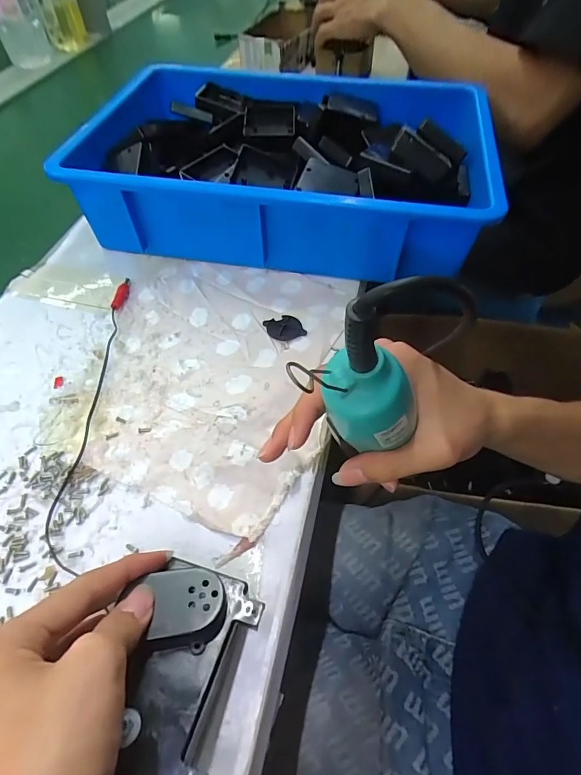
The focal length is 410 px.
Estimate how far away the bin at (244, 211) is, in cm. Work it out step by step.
Endpoints: (48, 157), (505, 188)
Actual span ≈ 50.5 cm
Apparent span = √((505 - 48)² + (188 - 157)²) = 458 px
Depth = focal length · actual span / apparent span = 410 · 50.5 / 458 = 45.2 cm
